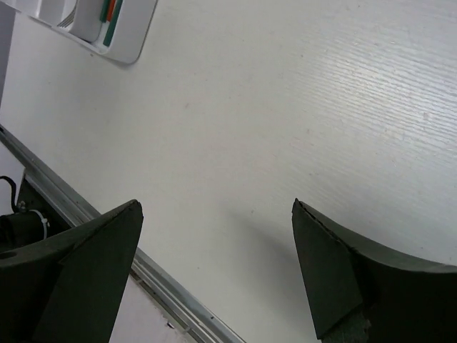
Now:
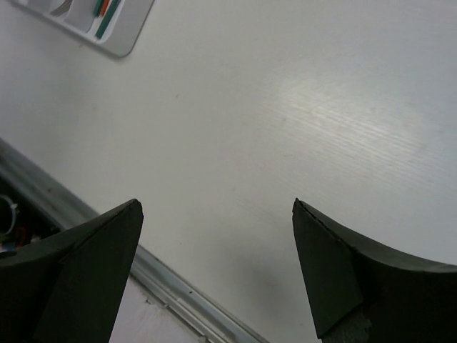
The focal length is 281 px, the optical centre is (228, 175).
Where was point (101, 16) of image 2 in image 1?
[108, 21]
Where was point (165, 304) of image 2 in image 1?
[187, 327]
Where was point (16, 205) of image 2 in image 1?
[46, 219]
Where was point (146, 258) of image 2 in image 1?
[166, 278]
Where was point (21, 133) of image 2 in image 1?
[48, 147]
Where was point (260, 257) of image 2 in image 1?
[284, 289]
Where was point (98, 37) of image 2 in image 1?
[106, 45]
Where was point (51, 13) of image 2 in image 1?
[58, 25]
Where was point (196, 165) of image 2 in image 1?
[211, 182]
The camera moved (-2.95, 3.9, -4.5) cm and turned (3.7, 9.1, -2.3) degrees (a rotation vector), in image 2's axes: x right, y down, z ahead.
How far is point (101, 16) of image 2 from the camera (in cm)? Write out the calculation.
Match in image 1: (108, 21)
Lens distortion: small
With the camera's turn undone = (108, 21) rotated by (-3.7, -9.1, 2.3) degrees = (63, 27)
Shift in x = 63 - 101 = -38 px
Pixels from centre = 63 - 228 = -165 px
Depth = (focal length * move right - pixels from centre * move ahead) / shift = (281 * (-2.95) - (-165) * (-4.5)) / (-38) = (-828.95 - 742.5) / (-38) = -1571.45 / (-38) = 41.4 cm
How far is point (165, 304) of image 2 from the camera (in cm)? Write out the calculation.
Match in image 1: (187, 327)
Lens distortion: small
With the camera's turn undone = (187, 327) rotated by (-3.7, -9.1, 2.3) degrees = (130, 355)
Shift in y = 355 - 304 = 51 px
Pixels from centre = 355 - 175 = 180 px
Depth = (focal length * move down - pixels from centre * move ahead) / shift = (281 * 3.9 - 180 * (-4.5)) / 51 = (1095.9 - (-810)) / 51 = 1905.9 / 51 = 37.4 cm
